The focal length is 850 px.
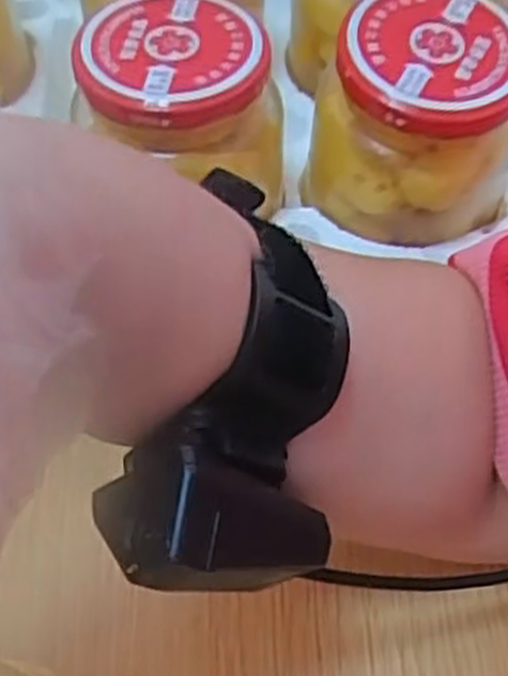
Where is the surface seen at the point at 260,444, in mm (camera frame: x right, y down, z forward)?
(2, 31, 239)

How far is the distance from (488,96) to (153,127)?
0.118 meters

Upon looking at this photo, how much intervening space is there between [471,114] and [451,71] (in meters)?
0.019

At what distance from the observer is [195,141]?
0.332 m

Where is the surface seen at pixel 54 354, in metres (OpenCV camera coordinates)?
(-0.037, 0.004, 0.162)

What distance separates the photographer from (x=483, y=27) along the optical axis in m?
0.340

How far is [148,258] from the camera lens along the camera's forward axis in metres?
0.192

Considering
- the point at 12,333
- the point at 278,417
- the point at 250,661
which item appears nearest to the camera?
the point at 12,333

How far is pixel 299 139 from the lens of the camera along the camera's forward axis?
1.395ft

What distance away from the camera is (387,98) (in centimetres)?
32.4

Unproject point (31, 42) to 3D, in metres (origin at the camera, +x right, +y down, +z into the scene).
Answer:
(-0.111, -0.142, 0.475)

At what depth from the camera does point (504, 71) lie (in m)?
0.328

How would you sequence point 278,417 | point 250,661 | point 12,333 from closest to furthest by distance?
point 12,333
point 278,417
point 250,661

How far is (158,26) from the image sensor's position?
1.144 feet

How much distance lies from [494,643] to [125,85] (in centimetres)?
25.1

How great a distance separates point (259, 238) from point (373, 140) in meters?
0.127

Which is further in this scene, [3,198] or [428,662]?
[428,662]

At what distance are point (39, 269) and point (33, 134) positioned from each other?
0.029m

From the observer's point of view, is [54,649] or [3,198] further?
[54,649]

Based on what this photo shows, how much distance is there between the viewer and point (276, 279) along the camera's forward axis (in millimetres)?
228

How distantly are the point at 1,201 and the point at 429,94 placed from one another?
20.1cm

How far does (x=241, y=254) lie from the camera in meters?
0.223
